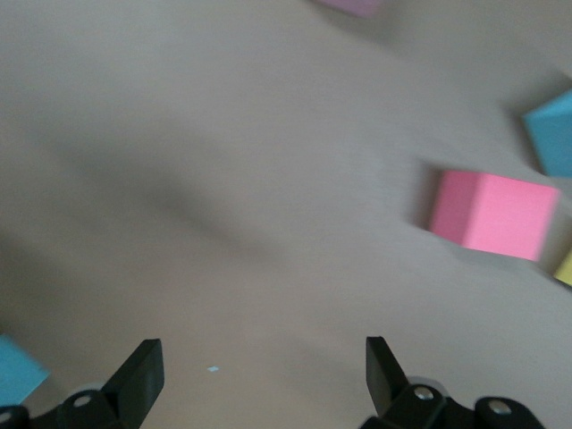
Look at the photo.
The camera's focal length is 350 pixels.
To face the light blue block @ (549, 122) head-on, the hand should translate 23.0 centimeters to the right and 12.2 centimeters up.
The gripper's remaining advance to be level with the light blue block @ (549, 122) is 13.5 centimeters.
